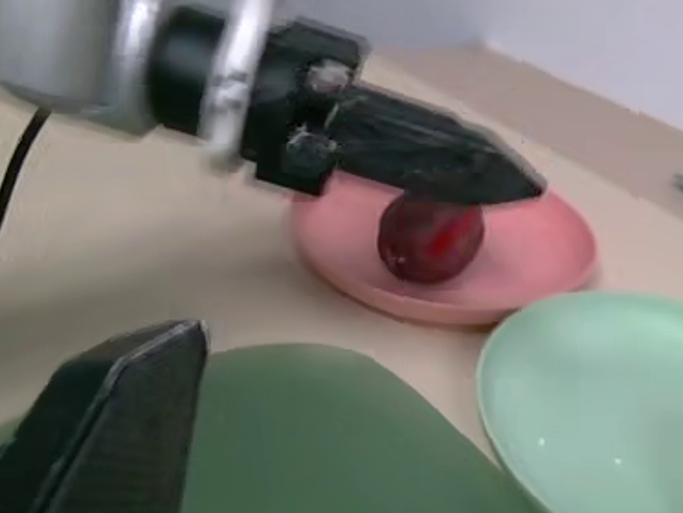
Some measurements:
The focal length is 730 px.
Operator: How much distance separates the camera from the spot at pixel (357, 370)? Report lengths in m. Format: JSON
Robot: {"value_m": 0.348}
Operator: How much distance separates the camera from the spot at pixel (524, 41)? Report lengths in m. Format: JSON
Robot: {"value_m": 0.864}
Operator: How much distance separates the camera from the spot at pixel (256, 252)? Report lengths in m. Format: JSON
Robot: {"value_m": 0.439}
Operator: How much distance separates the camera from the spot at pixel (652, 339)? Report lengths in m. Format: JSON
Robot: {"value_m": 0.380}
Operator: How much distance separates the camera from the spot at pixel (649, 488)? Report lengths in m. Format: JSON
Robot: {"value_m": 0.294}
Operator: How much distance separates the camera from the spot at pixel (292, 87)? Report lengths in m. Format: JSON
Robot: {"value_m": 0.279}
